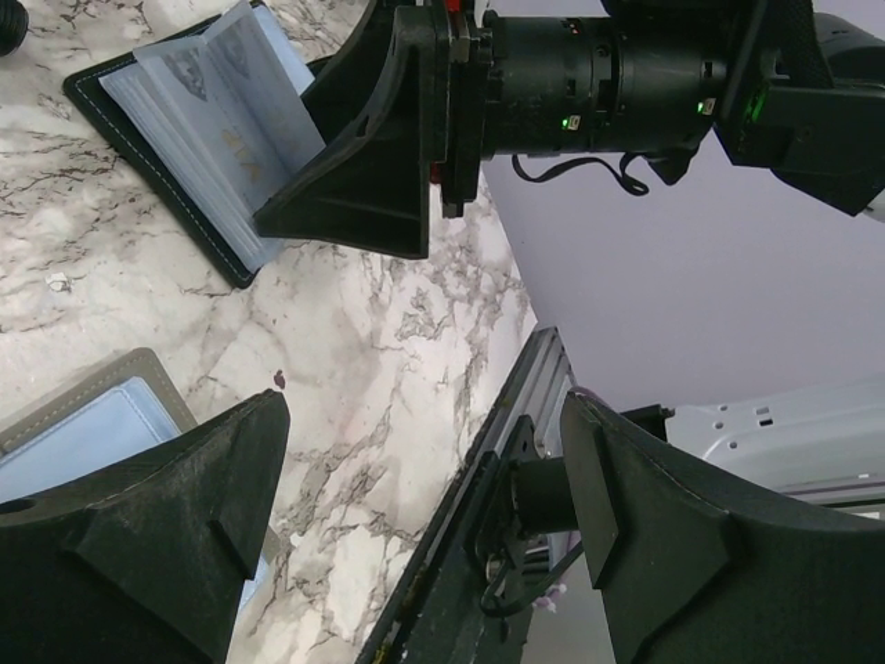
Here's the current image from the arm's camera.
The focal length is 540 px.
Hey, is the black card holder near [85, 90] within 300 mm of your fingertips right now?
Yes
